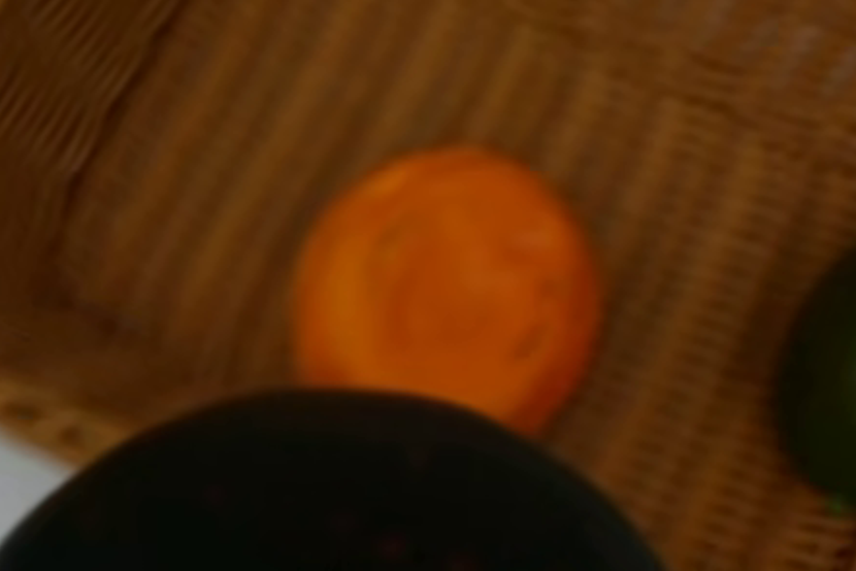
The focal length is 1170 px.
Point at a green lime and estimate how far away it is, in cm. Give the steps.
Pixel: (843, 377)
Edge pixels: (837, 263), (837, 509)
Size in pixels = 509 - 263 = 246 px
Physical size ≈ 6.5 cm
Distance = focal length · physical size / size in pixels = 1170 · 6.5 / 246 = 30.9 cm
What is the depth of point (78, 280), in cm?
33.9
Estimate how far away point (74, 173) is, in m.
0.34
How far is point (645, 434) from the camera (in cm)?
33.3
